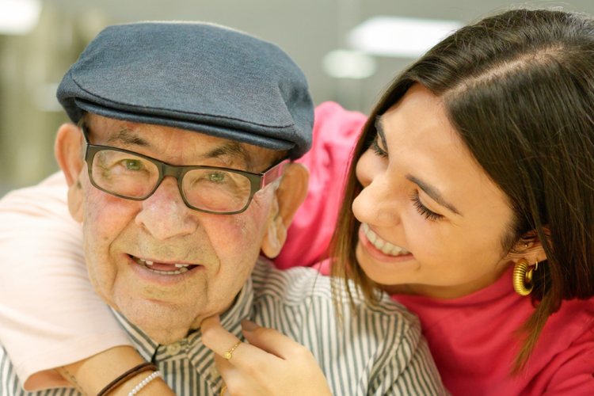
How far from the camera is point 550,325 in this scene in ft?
4.60

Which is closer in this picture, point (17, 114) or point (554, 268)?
point (554, 268)

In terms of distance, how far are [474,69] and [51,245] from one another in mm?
1162

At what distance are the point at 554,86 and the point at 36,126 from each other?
3.62 metres

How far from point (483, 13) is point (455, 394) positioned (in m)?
1.09

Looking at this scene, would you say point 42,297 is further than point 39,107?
No

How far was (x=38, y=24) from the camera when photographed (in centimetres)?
360

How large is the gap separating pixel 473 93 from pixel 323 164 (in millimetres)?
892

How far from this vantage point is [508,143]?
1.07 meters

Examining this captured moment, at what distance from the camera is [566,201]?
1.12m

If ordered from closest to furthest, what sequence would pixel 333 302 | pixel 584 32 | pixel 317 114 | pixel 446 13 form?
1. pixel 584 32
2. pixel 333 302
3. pixel 317 114
4. pixel 446 13

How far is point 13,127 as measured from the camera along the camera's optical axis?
3.73m

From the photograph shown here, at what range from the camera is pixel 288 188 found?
139 centimetres

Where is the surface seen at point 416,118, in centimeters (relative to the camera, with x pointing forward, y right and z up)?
(117, 27, 18)

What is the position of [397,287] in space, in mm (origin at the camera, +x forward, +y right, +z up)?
(1658, 326, -293)

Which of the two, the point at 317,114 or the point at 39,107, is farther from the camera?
the point at 39,107

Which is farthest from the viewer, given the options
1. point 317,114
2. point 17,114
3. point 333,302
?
point 17,114

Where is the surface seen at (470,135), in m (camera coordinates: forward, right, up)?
(1.08, 0.37, 0.13)

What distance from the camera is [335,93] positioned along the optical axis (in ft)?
11.8

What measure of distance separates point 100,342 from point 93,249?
0.80ft

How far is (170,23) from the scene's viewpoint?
4.03ft

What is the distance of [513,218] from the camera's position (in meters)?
1.17

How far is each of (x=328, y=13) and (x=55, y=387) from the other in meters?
2.90
